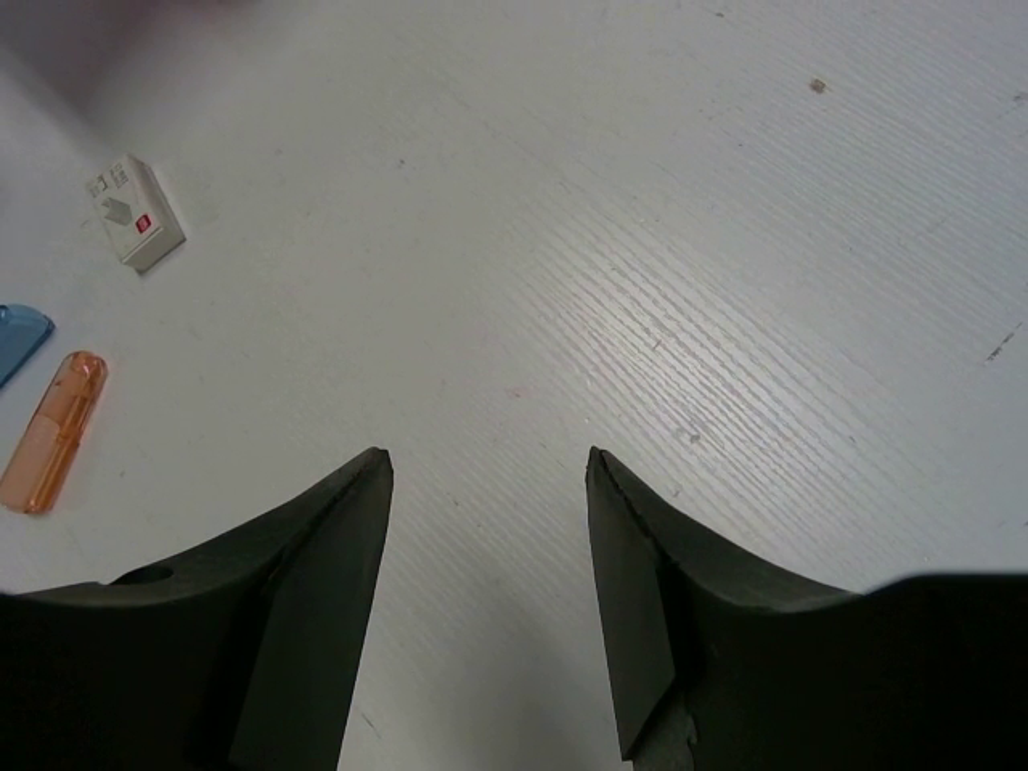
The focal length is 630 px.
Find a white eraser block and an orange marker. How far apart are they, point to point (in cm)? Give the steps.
White eraser block: at (130, 204), depth ≈ 32.0 cm
Orange marker: at (44, 453), depth ≈ 31.3 cm
Gap across the image ≈ 13.3 cm
Depth gap = 32.0 - 31.3 = 0.7 cm
Straight-line distance = sqrt(gap across the image^2 + depth gap^2) = sqrt(13.3^2 + 0.7^2) = 13.3 cm
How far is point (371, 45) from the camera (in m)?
0.32
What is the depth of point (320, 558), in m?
0.10
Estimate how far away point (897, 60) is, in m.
0.26
